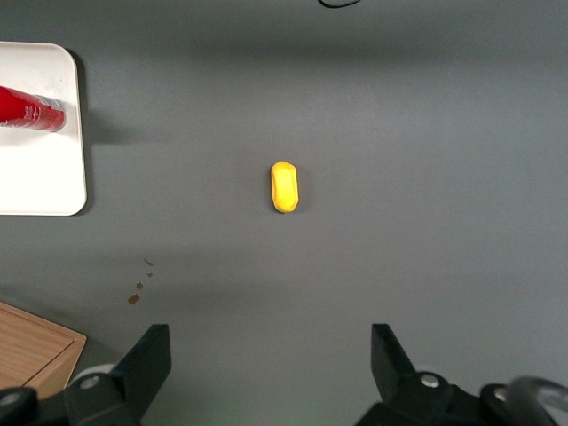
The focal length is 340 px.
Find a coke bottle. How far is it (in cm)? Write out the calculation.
Location: (31, 113)
Opposite edges: (31, 127), (34, 95)
Size in pixels = sqrt((34 - 31)^2 + (127 - 95)^2) = 32 px
Physical size ≈ 4.6 cm
Distance = focal length * physical size / size in pixels = 340 * 4.6 / 32 = 48.9 cm
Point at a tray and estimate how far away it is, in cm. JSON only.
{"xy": [40, 177], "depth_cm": 55.7}
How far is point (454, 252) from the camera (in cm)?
61.6
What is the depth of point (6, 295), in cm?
58.6
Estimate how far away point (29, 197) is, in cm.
56.1
